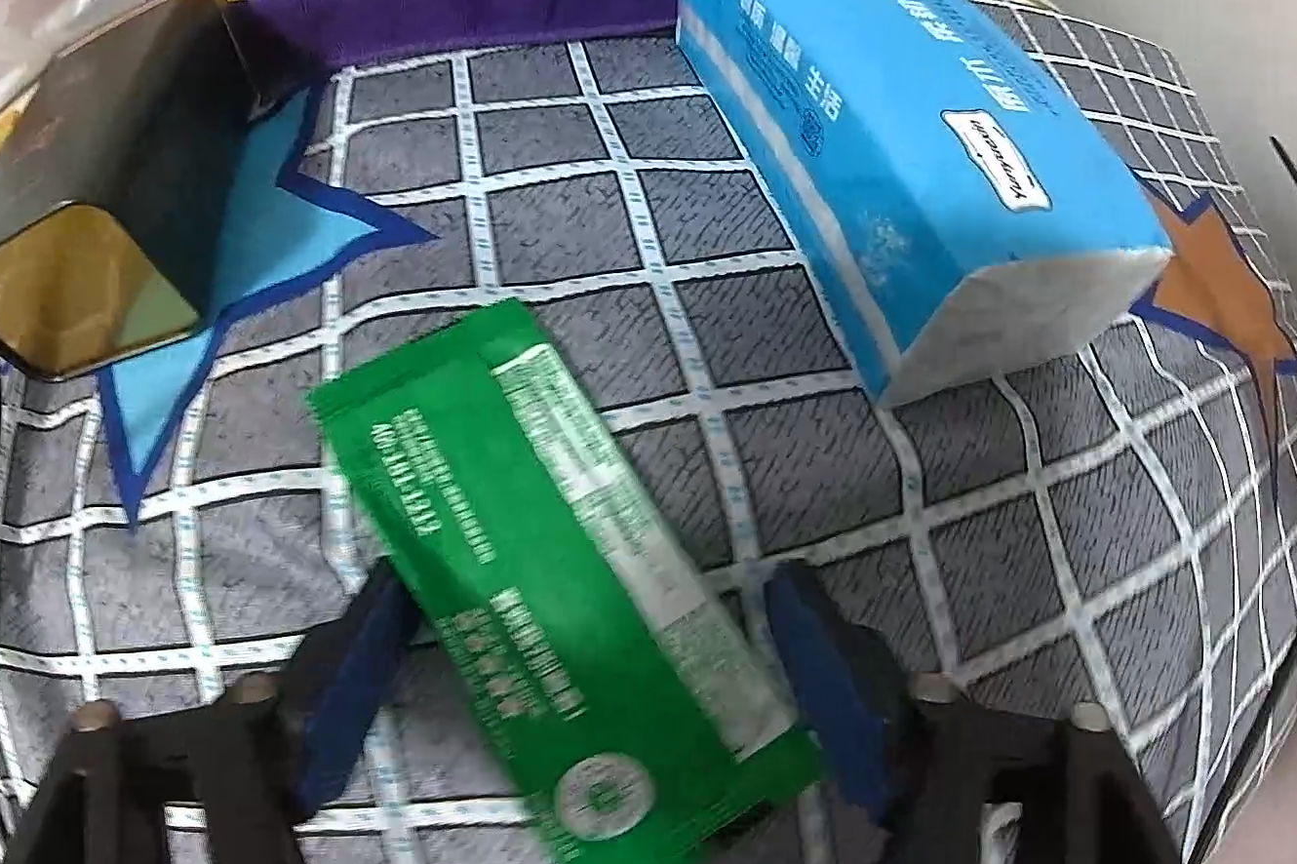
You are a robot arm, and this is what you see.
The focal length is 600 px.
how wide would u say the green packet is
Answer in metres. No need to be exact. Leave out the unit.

0.05

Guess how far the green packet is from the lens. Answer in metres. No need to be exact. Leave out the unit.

0.11

